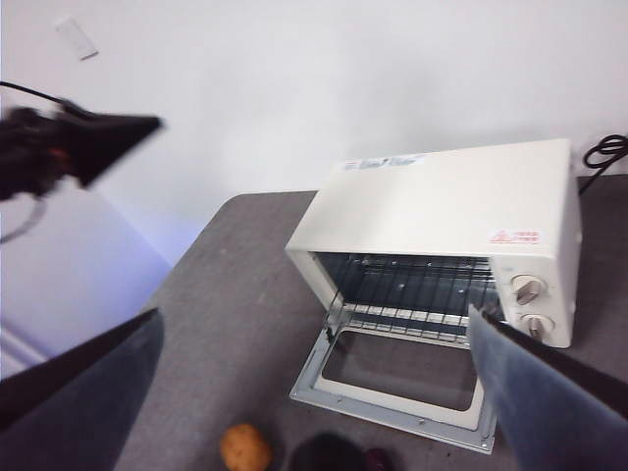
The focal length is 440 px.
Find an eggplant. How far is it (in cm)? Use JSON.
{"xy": [326, 455], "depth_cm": 61.2}
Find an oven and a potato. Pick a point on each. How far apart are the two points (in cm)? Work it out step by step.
Oven: at (443, 211), depth ≈ 56.9 cm
Potato: at (246, 449), depth ≈ 61.8 cm
Gap in the image plane ≈ 42.0 cm
Depth gap = 61.8 − 56.9 = 4.9 cm
Distance = √(gap in the image plane² + depth gap²) = √(42.0² + 4.9²) = 42.3 cm
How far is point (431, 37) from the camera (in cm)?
71.8
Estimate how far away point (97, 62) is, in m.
1.084
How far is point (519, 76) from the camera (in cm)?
70.6
